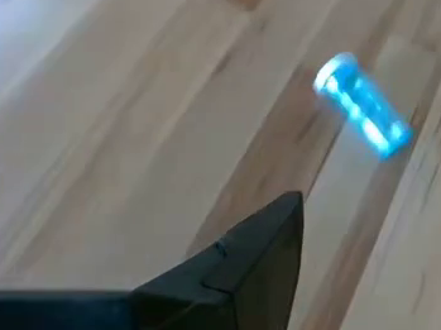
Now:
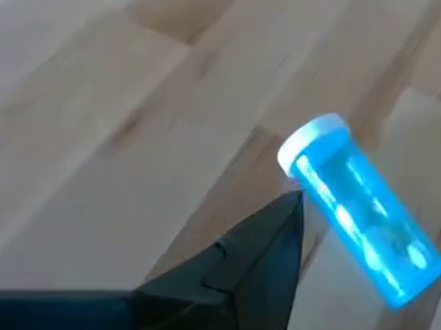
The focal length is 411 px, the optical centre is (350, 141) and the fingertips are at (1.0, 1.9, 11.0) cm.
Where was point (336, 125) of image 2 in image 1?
[350, 59]
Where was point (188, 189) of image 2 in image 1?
[254, 111]
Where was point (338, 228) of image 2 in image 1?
[350, 119]
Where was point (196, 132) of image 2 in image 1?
[262, 70]
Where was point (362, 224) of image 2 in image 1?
[366, 113]
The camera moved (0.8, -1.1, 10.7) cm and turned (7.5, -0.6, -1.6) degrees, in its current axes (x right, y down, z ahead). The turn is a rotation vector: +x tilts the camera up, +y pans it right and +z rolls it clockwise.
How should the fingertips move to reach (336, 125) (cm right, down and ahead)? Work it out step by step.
Same point in image 1: (350, 59)
Lens distortion: small
With the camera's turn undone = (350, 59) rotated by (-7.5, 0.6, 1.6) degrees = (356, 114)
Shift in x = 356 − 336 = 20 px
Pixels from centre = 356 − 350 = 6 px
Depth = (focal length × move right − pixels from centre × move ahead) / shift = (411 × 0.8 − 6 × 10.7) / 20 = (328.8 − 64.2) / 20 = 264.6 / 20 = 13.2 cm
Right of the camera = (x − centre x) × depth / focal length = (336 − 350) × 13.2 / 411 = -0.4 cm
Down from the camera = (y − centre y) × depth / focal length = (125 − 141) × 13.2 / 411 = -0.5 cm
From the fingertips = (right, down, depth) − fingertips = (-0.4, -0.5, 13.2) − (1.0, 1.9, 11.0) = (-1.4, -2.4, 2.2) cm
Is that point where the fingertips would close? no
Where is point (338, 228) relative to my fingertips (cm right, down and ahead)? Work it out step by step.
Same point in image 1: (350, 119)
Lens distortion: small
With the camera's turn undone = (350, 119) rotated by (-7.5, 0.6, 1.6) degrees = (354, 173)
Shift in y = 173 − 228 = -55 px
Pixels from centre = 173 − 141 = 32 px
Depth = (focal length × move down − pixels from centre × move ahead) / shift = (411 × (-1.1) − 32 × 10.7) / (-55) = (-452.1 − 342.4) / (-55) = -794.5 / (-55) = 14.4 cm
Right of the camera = (x − centre x) × depth / focal length = (338 − 350) × 14.4 / 411 = -0.4 cm
Down from the camera = (y − centre y) × depth / focal length = (228 − 141) × 14.4 / 411 = 3.0 cm
From the fingertips = (right, down, depth) − fingertips = (-0.4, 3.0, 14.4) − (1.0, 1.9, 11.0) = (-1.4, 1.1, 3.4) cm
Is that point where the fingertips would close? no
